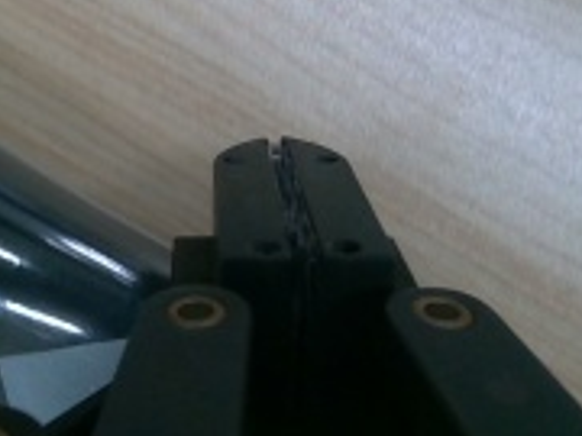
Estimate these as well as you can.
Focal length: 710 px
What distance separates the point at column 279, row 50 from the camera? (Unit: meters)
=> 0.123m
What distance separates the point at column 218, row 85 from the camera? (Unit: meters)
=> 0.123m
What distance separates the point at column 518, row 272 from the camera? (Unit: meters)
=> 0.123m
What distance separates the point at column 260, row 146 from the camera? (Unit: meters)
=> 0.121m
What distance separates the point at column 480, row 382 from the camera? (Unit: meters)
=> 0.064m
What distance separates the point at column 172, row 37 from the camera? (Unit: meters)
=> 0.123m
